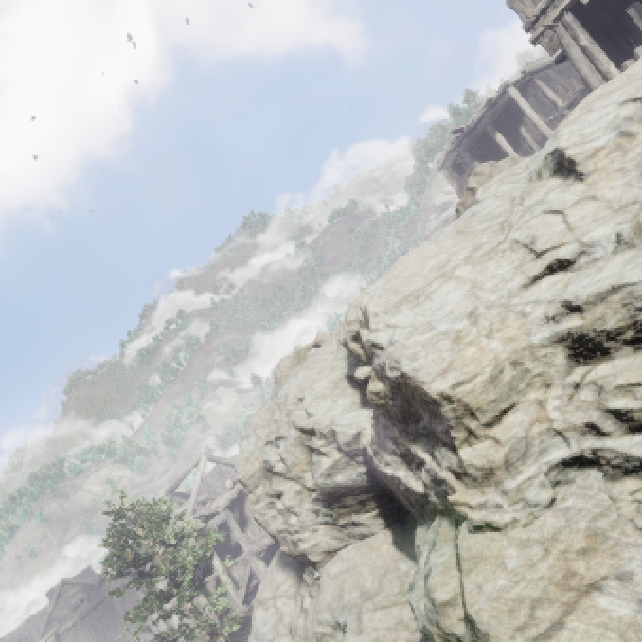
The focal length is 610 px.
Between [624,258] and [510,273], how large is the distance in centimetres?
129

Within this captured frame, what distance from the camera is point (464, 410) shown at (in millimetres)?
6675

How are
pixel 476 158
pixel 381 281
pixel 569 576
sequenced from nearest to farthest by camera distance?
pixel 569 576 → pixel 381 281 → pixel 476 158

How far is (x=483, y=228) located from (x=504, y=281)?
4.06 ft

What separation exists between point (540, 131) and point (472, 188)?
2133 cm

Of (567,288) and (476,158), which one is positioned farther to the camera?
(476,158)

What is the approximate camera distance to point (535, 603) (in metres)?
5.83

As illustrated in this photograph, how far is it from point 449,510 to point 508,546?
1199mm

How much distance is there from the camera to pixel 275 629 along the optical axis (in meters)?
14.5

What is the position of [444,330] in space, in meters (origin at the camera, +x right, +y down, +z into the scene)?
(1.42, 0.14, 7.14)

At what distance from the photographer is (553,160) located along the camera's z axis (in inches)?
309

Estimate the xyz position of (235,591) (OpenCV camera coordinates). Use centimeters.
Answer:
(-436, 1387, 2957)

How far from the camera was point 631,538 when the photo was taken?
577 cm

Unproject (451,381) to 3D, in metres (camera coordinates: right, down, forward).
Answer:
(1.42, 0.69, 6.68)

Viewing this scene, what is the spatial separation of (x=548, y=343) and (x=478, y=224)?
2.46 m

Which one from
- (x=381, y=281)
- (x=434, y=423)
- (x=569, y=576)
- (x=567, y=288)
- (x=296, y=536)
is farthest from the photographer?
(x=296, y=536)

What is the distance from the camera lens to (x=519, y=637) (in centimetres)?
578

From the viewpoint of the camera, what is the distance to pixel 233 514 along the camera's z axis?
31.9 m

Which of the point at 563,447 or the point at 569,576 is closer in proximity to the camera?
the point at 569,576

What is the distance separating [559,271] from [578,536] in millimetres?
2877

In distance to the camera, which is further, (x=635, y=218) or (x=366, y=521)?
(x=366, y=521)

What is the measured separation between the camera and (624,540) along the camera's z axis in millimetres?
5823

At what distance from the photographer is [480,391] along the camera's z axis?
6.67 metres
